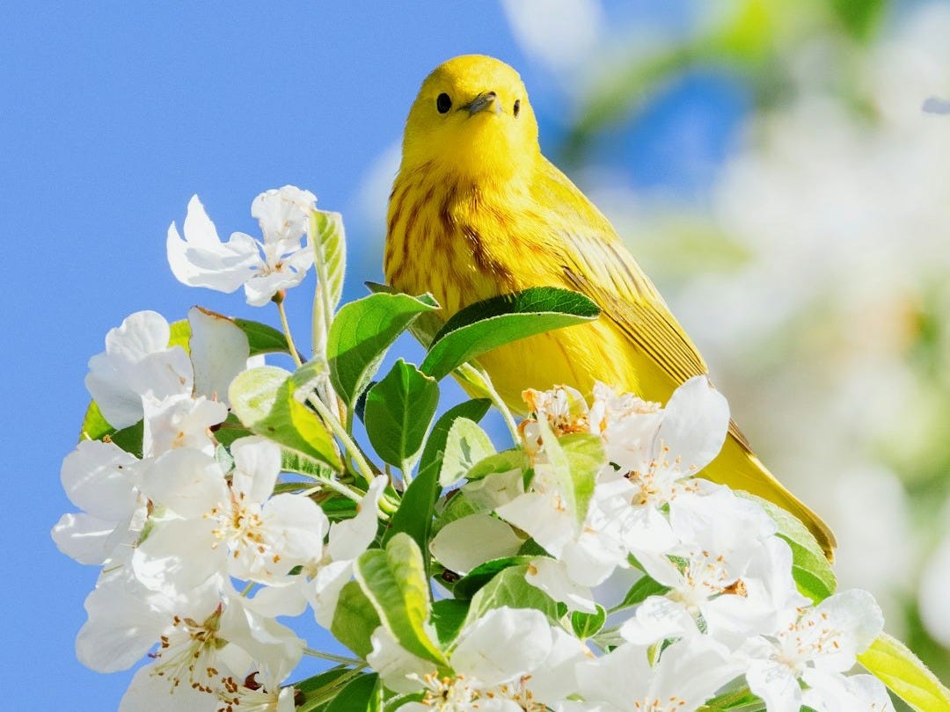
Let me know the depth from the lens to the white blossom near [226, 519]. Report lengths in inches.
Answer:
14
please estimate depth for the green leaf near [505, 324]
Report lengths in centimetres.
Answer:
38
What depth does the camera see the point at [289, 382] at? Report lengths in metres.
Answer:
0.35
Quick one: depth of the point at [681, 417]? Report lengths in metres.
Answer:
0.38
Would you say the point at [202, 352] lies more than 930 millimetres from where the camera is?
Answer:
nope
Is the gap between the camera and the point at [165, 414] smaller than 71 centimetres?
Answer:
yep
